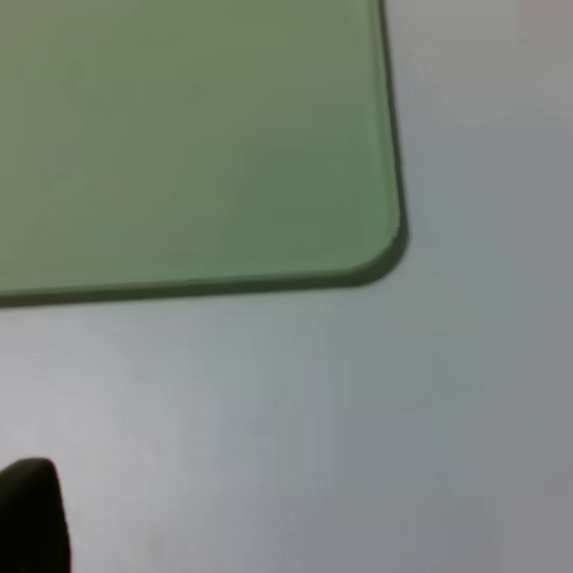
**Question:** how much left or right till im lined up with the tray near x=170, y=143
A rough figure will do. Tell me briefly.
**Answer:** From here, 105 mm to the left.

**Question:** Robot self-check: advance 200 mm in gripper direction; still short of the tray near x=170, y=143? (Y/N)
**Answer:** Y.

